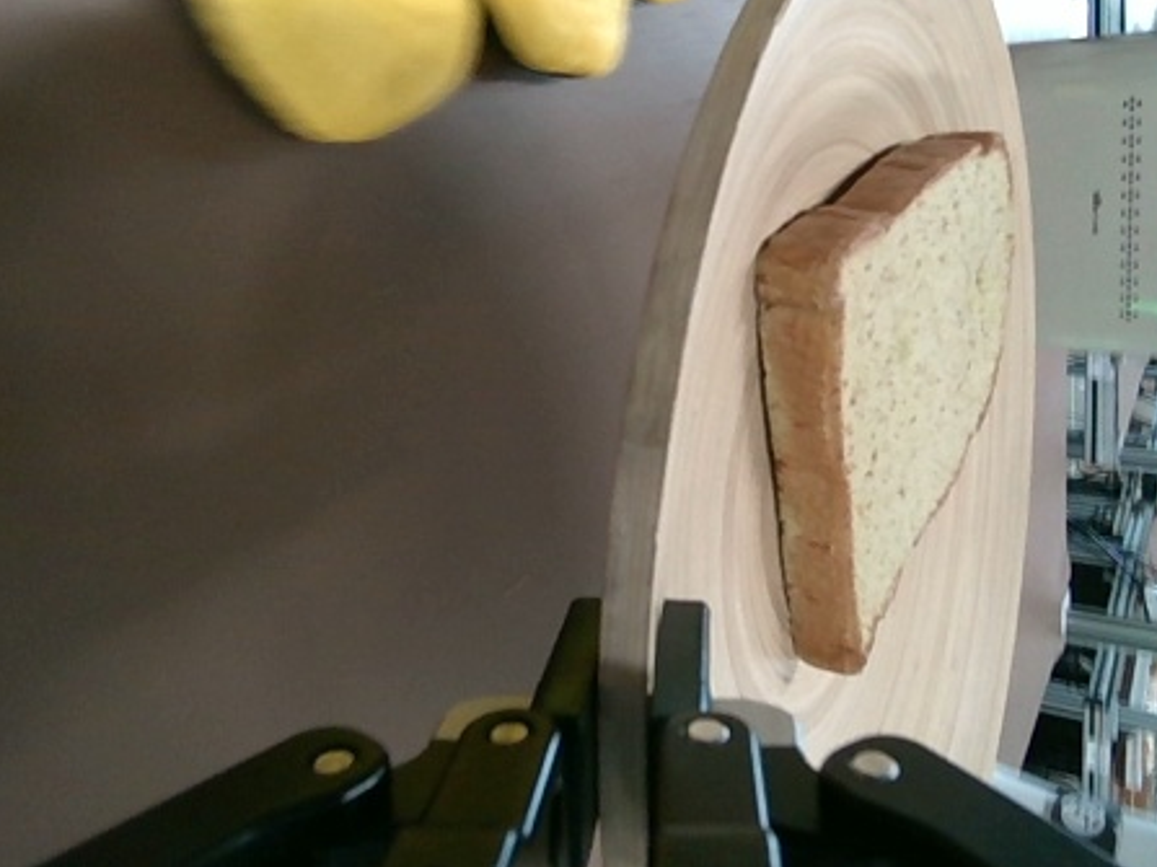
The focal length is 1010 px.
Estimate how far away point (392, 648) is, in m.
0.297
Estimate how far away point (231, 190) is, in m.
0.243
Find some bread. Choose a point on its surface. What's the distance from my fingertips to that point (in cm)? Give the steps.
Where the fingertips would meet: at (633, 698), depth ≈ 16.4 cm
Bread: at (896, 389), depth ≈ 23.3 cm
Forward = object depth - fingertip depth = 23.3 - 16.4 = 6.9 cm
Right of the fingertips ≈ 5.7 cm
Down from the fingertips ≈ -4.6 cm
Total distance = sqrt(forward^2 + right^2 + down^2) = sqrt(6.9^2 + 5.7^2 + (-4.6)^2) = 10.1 cm
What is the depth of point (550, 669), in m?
0.139
